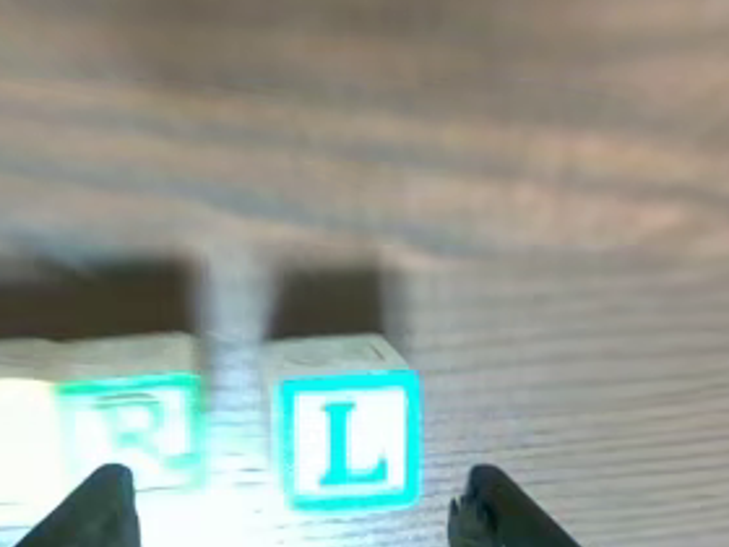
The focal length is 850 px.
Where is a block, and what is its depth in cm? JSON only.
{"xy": [344, 384], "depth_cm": 17.6}
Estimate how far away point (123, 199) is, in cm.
19.5
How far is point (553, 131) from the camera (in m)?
0.208
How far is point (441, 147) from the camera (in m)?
0.204
